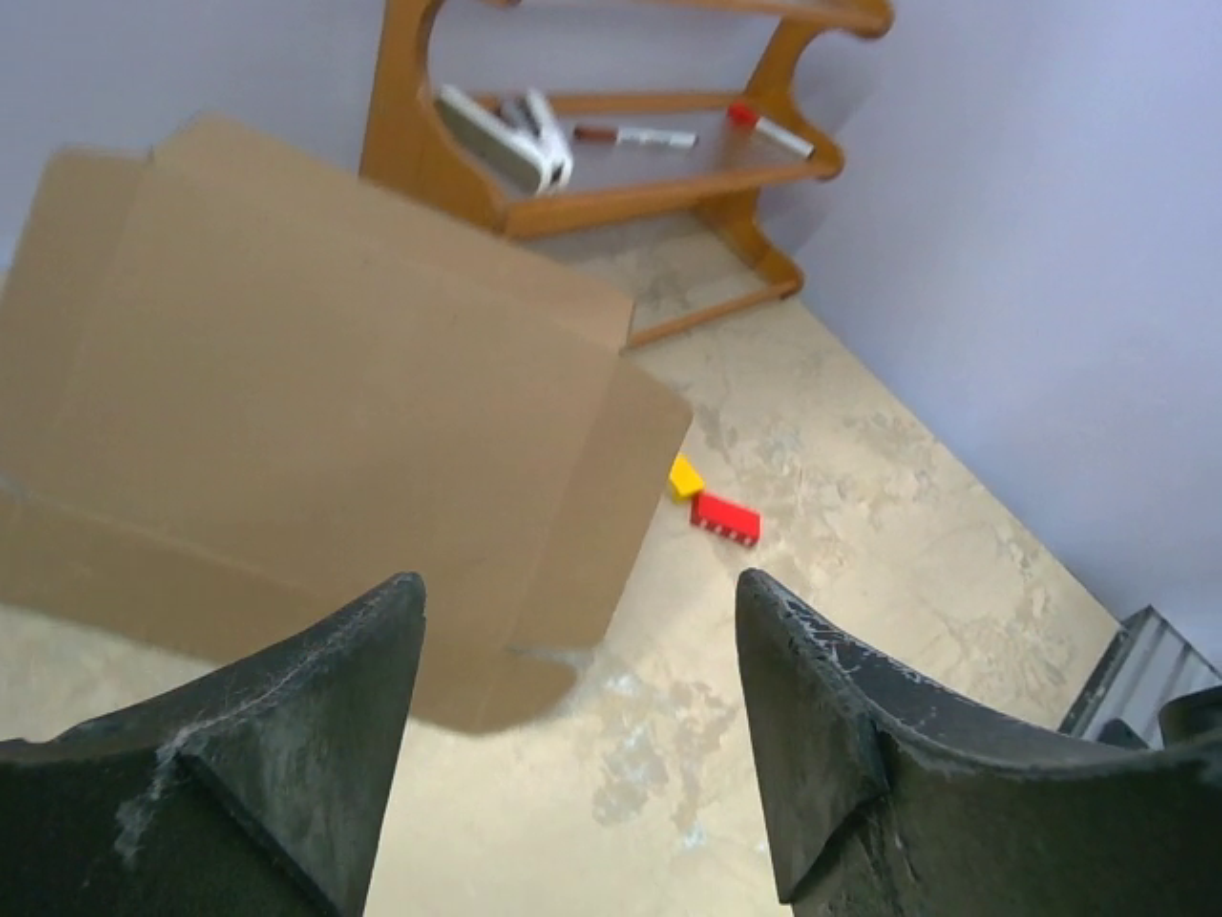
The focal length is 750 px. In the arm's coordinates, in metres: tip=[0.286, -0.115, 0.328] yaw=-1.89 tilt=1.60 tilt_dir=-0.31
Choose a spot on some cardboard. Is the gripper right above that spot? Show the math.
Cardboard: pixel (287, 386)
Where the gripper would land: below the picture
Gap right in the picture ≈ -0.107 m
Gap up in the picture ≈ 0.209 m
Picture right, in the arm's axes = (cos(yaw), sin(yaw)) = (cos(-1.89), sin(-1.89)) = (-0.314, -0.949)
Picture up, in the arm's axes = (-sin(yaw), cos(yaw)) = (0.949, -0.314)
Move = gap right × picture right + gap up × picture up = -0.107 × (-0.314, -0.949) + 0.209 × (0.949, -0.314) = (0.232, 0.036) m
Goal = tip + move = (0.286, -0.115) + (0.232, 0.036) = (0.518, -0.079) m
Length of the move = √(0.232² + 0.036²) = 0.235 m
Lined up (within 0.02 m)? 0.235 ≥ 0.02, so no
